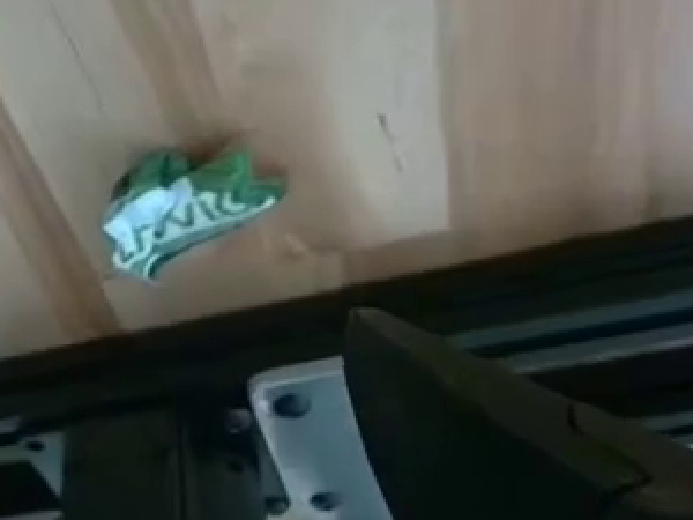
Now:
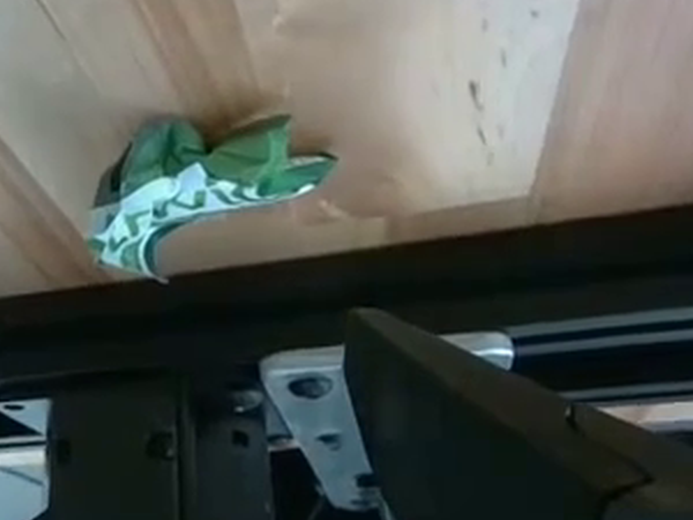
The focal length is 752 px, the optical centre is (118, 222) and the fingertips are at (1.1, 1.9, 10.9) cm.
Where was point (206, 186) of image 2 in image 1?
[193, 198]
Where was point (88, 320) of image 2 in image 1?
[99, 361]
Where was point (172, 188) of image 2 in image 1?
[167, 199]
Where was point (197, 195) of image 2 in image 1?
[187, 209]
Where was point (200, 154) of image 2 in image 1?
[187, 171]
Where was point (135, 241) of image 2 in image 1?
[140, 259]
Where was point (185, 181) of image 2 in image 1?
[177, 193]
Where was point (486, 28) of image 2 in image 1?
[380, 69]
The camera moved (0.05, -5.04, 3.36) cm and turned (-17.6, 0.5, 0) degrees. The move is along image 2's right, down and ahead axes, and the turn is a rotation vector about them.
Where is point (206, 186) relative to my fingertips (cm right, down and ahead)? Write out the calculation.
Match in image 1: (193, 198)
Lens distortion: small
Without the rotation = (193, 198) rotated by (17.6, -0.5, 0) degrees = (191, -43)
Parallax in y = -43 - 186 = -229 px
Pixels from centre = -43 - 222 = -265 px
Depth = (focal length · move down - pixels from centre · move ahead) / parallax = (752 · (-5.04) - (-265) · 3.36) / (-229) = (-3790.08 - (-890.4)) / (-229) = -2899.68 / (-229) = 12.7 cm
Right of the camera = (x - centre x) · depth / focal length = (206 - 118) · 12.7 / 752 = 1.5 cm
Down from the camera = (y - centre y) · depth / focal length = (186 - 222) · 12.7 / 752 = -0.6 cm
From the fingertips = (right, down, depth) - fingertips = (1.5, -0.6, 12.7) - (1.1, 1.9, 10.9) = (0.4, -2.5, 1.8) cm
If I closed now, would that point be between the fingertips? no
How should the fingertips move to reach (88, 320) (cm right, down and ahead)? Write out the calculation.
Match in image 1: (99, 361)
Lens distortion: small
Without the rotation = (99, 361) rotated by (17.6, -0.5, 0) degrees = (93, 128)
Parallax in y = 128 - 320 = -192 px
Pixels from centre = 128 - 222 = -94 px
Depth = (focal length · move down - pixels from centre · move ahead) / parallax = (752 · (-5.04) - (-94) · 3.36) / (-192) = (-3790.08 - (-315.84)) / (-192) = -3474.24 / (-192) = 18.1 cm
Right of the camera = (x - centre x) · depth / focal length = (88 - 118) · 18.1 / 752 = -0.7 cm
Down from the camera = (y - centre y) · depth / focal length = (320 - 222) · 18.1 / 752 = 2.4 cm
From the fingertips = (right, down, depth) - fingertips = (-0.7, 2.4, 18.1) - (1.1, 1.9, 10.9) = (-1.8, 0.5, 7.2) cm
If I closed now, would that point be between the fingertips? no
